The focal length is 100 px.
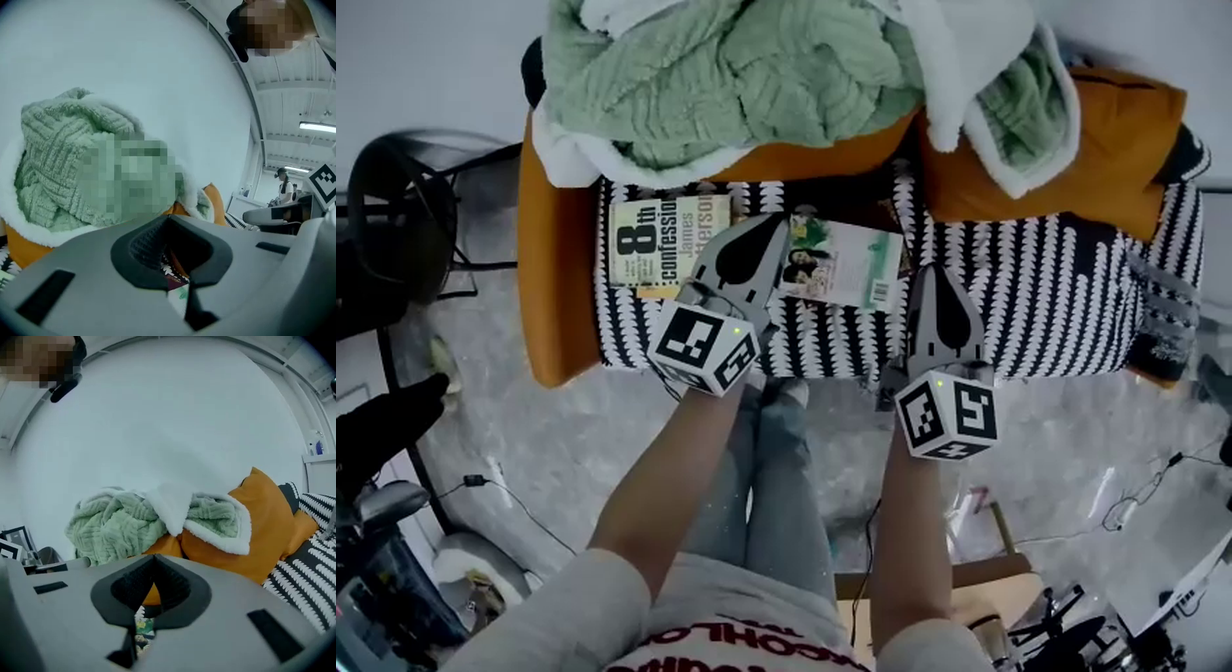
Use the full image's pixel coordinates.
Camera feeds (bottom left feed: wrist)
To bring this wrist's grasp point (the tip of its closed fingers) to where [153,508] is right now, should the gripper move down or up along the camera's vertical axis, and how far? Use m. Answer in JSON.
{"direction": "up", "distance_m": 0.042}

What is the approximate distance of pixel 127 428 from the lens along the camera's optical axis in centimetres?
45.3

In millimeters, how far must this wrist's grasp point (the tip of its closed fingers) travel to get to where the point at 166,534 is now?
221

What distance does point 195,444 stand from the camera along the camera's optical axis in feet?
1.547

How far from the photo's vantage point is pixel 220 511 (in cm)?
28.2

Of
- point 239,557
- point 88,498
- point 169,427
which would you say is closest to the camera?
point 239,557

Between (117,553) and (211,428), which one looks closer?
(117,553)

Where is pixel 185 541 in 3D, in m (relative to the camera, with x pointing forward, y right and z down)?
(0.319, 0.060, 0.125)

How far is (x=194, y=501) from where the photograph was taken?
348mm

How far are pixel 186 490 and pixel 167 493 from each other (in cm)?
9.2

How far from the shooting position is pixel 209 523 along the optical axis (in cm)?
29.6

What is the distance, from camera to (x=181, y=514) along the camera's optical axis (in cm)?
31.1

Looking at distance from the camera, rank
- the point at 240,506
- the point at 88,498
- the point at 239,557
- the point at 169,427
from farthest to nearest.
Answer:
the point at 169,427 → the point at 88,498 → the point at 240,506 → the point at 239,557

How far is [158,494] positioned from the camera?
1.011 ft

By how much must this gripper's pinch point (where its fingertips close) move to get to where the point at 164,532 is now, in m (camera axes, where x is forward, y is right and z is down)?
(0.212, 0.012, 0.038)

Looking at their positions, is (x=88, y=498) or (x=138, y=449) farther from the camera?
(x=138, y=449)

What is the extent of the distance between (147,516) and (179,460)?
0.343 m

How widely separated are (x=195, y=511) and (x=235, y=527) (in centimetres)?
13.0

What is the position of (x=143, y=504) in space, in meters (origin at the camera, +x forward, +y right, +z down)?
(0.296, -0.075, 0.001)

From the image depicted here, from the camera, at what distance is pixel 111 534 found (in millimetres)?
253

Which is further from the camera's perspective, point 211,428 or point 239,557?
point 211,428

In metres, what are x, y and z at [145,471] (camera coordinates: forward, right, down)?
(0.483, -0.113, -0.164)

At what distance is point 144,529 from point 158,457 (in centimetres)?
37.3

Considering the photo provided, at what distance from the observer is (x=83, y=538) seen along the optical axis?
0.832ft

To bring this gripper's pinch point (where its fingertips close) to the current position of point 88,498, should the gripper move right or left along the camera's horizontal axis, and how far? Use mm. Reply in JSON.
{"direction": "left", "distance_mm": 311}

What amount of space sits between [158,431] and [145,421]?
11.0cm

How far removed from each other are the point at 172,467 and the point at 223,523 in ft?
1.144
